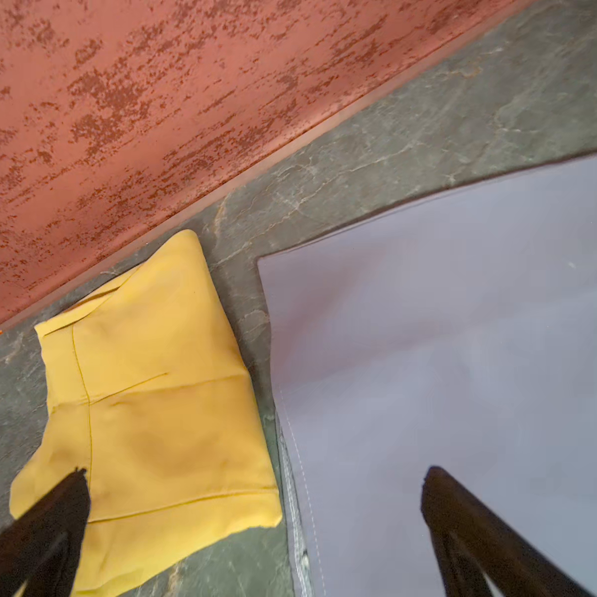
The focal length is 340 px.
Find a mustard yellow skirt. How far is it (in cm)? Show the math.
Location: (153, 393)
Endpoints: (77, 303), (174, 564)
Apparent size = √((174 − 77)² + (564 − 303)²) = 278 px
Real size ≈ 22.6 cm
Depth = focal length × real size ÷ apparent size = 340 × 22.6 ÷ 278 = 27.6 cm
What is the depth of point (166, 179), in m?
0.344
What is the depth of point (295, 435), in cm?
24.5
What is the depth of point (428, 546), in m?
0.197
